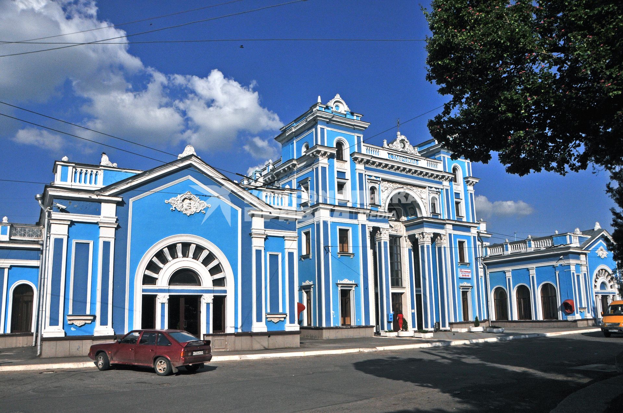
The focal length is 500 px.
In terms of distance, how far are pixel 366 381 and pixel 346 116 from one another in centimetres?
2416

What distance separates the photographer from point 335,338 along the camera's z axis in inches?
1176

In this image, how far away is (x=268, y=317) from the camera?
2250 cm

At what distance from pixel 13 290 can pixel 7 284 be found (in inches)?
17.4

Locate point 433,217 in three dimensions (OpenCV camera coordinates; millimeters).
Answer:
(9291, 812, 37562)

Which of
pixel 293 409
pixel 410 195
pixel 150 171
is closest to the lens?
pixel 293 409

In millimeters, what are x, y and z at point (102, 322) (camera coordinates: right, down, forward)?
(-8209, 4580, 19469)

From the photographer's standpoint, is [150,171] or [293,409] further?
[150,171]

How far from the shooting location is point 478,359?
17.2 metres

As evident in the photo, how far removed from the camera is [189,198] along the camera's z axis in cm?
2227

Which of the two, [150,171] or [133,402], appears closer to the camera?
[133,402]

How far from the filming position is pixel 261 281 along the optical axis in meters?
22.7

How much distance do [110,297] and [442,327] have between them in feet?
79.8

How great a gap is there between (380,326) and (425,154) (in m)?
14.9

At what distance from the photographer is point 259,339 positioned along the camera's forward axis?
2183 cm

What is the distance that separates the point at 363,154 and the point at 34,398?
2622 cm

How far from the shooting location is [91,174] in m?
20.7

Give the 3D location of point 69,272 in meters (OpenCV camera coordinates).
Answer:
(-9.42, 2.59, 19.28)

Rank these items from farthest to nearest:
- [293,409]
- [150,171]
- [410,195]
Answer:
[410,195], [150,171], [293,409]

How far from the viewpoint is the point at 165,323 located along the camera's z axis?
20953 millimetres

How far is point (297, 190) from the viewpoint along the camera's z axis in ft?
80.4

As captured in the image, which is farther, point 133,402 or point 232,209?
point 232,209

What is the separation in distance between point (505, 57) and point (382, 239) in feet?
83.0
